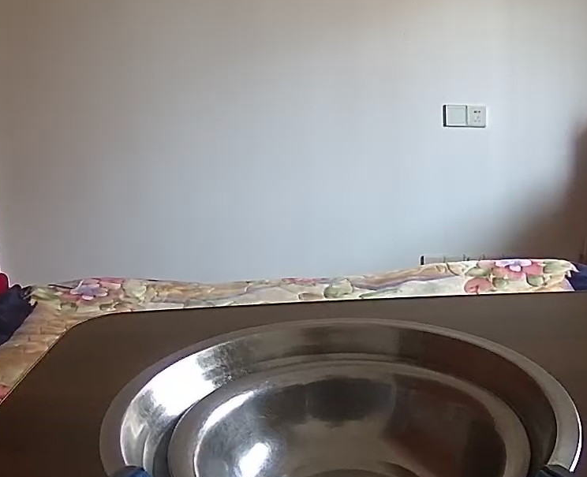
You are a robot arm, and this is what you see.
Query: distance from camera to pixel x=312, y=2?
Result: Roughly 2.08 m
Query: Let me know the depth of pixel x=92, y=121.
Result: Roughly 2.14 m
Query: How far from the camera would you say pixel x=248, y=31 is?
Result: Roughly 2.10 m
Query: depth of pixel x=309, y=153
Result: Roughly 2.19 m
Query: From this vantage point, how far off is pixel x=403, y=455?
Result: Roughly 0.24 m
